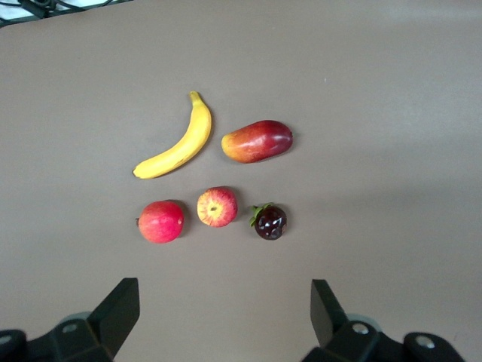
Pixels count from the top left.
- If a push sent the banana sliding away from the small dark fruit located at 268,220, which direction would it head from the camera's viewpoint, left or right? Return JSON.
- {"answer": "left"}
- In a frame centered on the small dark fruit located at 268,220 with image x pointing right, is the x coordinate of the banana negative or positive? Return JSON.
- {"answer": "negative"}
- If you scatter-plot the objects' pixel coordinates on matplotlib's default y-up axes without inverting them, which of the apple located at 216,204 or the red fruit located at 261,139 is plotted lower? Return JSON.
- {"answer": "the red fruit"}
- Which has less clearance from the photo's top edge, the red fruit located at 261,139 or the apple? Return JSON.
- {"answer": "the red fruit"}
